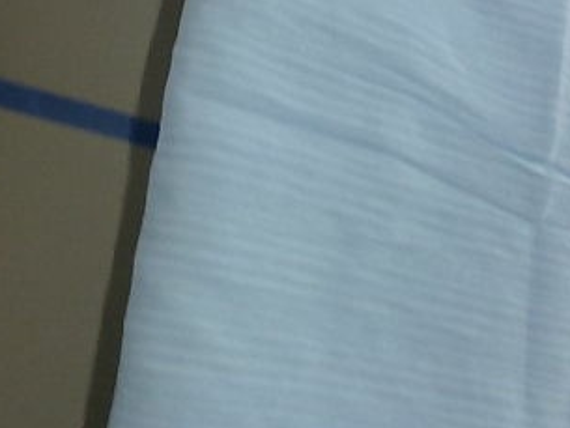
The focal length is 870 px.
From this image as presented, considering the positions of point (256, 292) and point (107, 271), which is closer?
point (107, 271)

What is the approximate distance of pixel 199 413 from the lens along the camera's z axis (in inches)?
11.98

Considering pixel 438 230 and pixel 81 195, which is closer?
pixel 81 195

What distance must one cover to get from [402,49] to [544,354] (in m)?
0.140

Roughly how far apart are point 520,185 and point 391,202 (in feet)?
0.215

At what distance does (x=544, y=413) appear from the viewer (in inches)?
14.58

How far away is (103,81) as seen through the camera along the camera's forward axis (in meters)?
0.292

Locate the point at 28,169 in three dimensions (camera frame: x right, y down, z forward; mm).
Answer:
(-84, -14, 279)

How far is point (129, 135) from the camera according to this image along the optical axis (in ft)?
0.971

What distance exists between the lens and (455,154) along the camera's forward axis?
0.359m

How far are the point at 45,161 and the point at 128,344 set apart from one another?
0.067 m

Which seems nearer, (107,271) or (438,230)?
(107,271)

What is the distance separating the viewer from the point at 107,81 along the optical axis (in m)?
0.292

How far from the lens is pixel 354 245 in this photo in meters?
0.336

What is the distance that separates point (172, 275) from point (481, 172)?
141 millimetres

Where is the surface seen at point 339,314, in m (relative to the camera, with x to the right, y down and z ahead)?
(0.020, 0.037, 0.332)

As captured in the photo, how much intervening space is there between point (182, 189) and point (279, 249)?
0.044m

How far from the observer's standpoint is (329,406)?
0.328m

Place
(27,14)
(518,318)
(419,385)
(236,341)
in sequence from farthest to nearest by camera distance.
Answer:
(518,318)
(419,385)
(236,341)
(27,14)

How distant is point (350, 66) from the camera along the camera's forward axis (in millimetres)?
336

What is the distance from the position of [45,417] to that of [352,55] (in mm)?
173

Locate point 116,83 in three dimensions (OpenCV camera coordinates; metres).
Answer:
(-0.058, -0.045, 0.294)

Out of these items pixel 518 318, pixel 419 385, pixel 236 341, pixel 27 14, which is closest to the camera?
pixel 27 14
